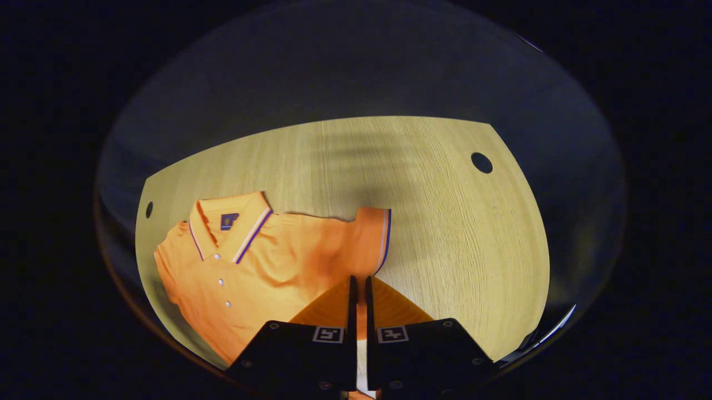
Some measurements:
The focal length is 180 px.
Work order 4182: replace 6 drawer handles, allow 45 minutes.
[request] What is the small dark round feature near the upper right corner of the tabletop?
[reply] A round hole or black disc
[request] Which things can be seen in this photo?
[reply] An orange polo shirt, a wood-grain table and a black gripper with square printed markers are in view.
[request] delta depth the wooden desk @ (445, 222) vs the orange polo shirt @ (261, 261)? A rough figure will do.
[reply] 3 cm
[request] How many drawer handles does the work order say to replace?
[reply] The work order says to replace 6 drawer handles.
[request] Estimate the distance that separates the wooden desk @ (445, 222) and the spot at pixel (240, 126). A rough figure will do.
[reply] 42 cm
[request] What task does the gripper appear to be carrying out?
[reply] It seems to be handling a garment laid on a table, perhaps to fold or straighten it.
